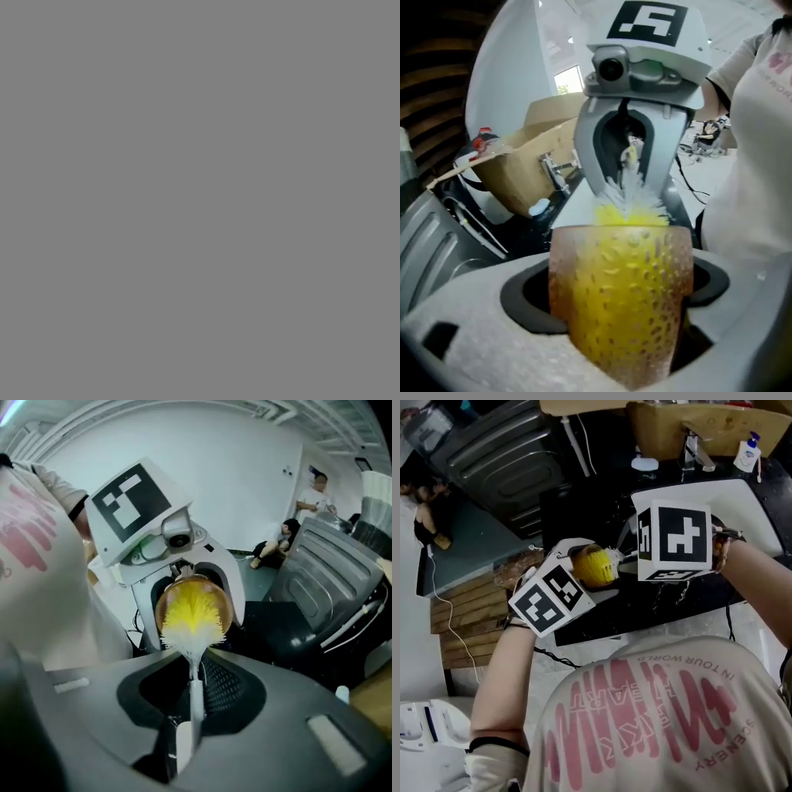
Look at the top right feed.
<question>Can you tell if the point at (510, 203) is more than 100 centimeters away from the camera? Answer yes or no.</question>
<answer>no</answer>
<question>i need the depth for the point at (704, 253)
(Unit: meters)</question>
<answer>0.061 meters</answer>
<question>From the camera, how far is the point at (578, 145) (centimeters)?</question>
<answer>10.2 centimeters</answer>
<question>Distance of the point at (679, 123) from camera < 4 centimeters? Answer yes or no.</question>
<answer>no</answer>
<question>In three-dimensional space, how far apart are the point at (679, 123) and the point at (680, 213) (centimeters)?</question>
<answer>23.7 centimeters</answer>
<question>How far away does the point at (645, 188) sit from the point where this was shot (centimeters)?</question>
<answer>8.0 centimeters</answer>
